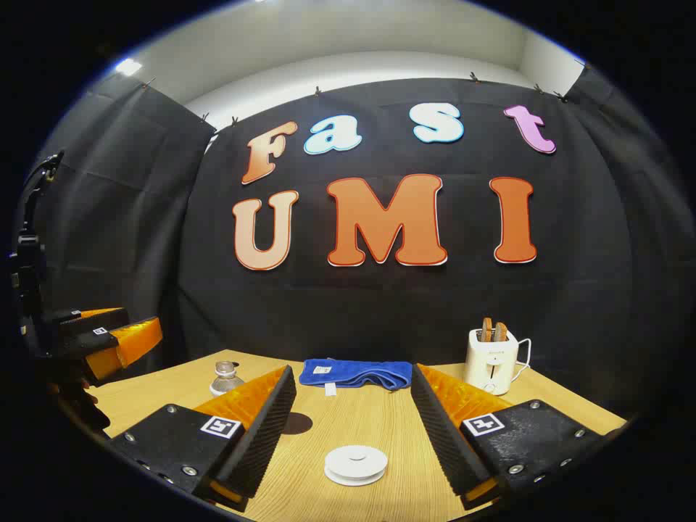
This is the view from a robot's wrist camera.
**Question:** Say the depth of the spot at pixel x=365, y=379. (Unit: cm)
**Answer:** Roughly 53.4cm

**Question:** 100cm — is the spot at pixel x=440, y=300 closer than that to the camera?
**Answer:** Yes

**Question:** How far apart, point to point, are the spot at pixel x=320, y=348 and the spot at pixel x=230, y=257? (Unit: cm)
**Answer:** Roughly 51.0cm

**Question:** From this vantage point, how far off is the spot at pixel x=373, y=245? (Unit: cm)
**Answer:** Roughly 66.4cm

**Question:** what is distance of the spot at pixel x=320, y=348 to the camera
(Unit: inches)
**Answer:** Roughly 27.1in

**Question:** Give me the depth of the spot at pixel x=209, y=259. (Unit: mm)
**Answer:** Roughly 842mm

